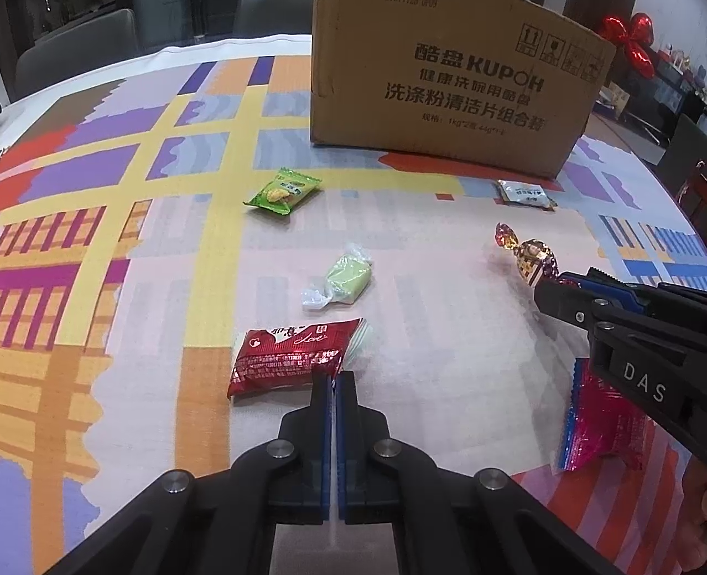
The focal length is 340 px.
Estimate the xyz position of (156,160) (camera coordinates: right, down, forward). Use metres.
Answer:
(-0.162, -0.107, 0.235)

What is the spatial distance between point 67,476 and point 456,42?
13.35 inches

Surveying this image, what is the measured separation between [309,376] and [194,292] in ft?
0.283

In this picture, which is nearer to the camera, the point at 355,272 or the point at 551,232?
the point at 355,272

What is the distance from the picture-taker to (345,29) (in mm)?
174

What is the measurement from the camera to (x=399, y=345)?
0.539 ft

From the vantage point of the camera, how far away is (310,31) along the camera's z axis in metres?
0.531

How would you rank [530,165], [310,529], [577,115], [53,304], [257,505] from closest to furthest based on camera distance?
[257,505] → [310,529] → [53,304] → [577,115] → [530,165]

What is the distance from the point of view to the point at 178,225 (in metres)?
0.195

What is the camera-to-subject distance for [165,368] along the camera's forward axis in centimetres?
14.2

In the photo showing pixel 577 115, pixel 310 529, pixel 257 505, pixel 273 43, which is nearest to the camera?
pixel 257 505

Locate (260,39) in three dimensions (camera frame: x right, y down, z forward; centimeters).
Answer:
(-16.1, -45.6, 48.5)

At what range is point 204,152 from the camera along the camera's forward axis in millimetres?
244

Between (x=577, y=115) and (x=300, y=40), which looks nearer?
(x=577, y=115)

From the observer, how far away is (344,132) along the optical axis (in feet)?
0.802

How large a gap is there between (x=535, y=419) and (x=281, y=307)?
0.472 feet

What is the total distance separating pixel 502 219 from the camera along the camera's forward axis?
0.232 m

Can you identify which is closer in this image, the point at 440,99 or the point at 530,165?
the point at 440,99

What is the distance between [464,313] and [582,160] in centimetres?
32.3

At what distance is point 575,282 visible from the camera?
0.515 feet

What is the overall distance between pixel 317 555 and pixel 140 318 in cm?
14.4

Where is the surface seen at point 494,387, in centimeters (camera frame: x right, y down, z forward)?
(7.2, 5.0, 15.6)

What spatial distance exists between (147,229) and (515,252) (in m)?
0.232
